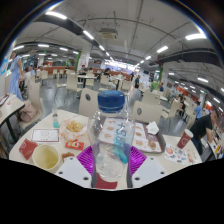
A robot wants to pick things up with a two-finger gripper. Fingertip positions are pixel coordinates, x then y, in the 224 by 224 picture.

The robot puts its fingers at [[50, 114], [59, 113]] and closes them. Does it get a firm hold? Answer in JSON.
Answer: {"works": true}

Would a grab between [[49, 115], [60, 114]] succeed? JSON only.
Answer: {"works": true}

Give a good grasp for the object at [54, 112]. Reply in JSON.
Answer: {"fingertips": [[50, 114], [59, 114]]}

